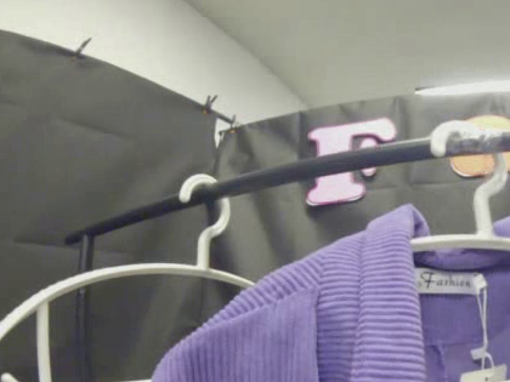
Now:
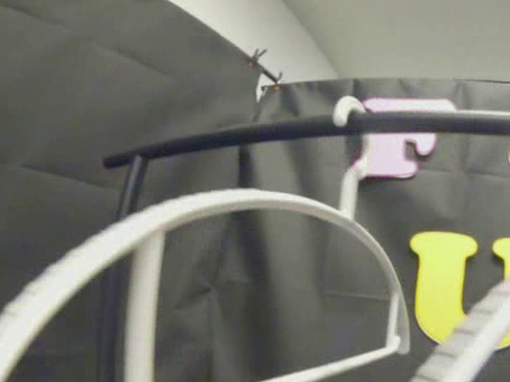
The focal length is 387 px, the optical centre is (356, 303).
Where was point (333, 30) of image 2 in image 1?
[288, 60]
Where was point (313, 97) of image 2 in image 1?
[265, 136]
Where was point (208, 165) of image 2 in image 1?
[176, 221]
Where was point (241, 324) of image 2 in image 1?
hidden
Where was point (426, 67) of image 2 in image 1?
[385, 81]
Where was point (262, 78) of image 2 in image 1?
[219, 123]
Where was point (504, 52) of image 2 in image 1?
[455, 54]
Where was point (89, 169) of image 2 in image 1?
[70, 234]
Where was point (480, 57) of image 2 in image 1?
[433, 63]
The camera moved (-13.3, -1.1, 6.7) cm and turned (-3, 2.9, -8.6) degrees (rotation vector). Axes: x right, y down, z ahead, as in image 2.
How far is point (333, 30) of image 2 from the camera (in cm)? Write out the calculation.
In image 1: (288, 60)
Lens distortion: too large to triangulate
Depth by eye ≈ 199.5 cm
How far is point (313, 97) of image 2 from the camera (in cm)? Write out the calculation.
In image 1: (265, 136)
Lens distortion: too large to triangulate
Depth by eye ≈ 109.8 cm
